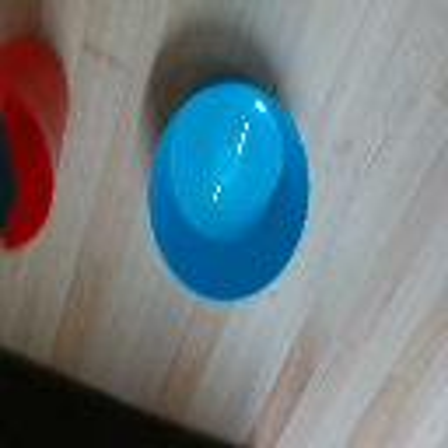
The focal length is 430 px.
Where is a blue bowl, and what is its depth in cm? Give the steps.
Position in the image: (229, 190)
Opposite edges: (152, 190), (309, 190)
Size in the image = 309 - 152 = 157 px
Real size ≈ 11.6 cm
Distance = focal length * real size / size in the image = 430 * 11.6 / 157 = 31.8 cm
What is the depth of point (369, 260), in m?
0.380
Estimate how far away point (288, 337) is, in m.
0.407
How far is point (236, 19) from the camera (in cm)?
30.3
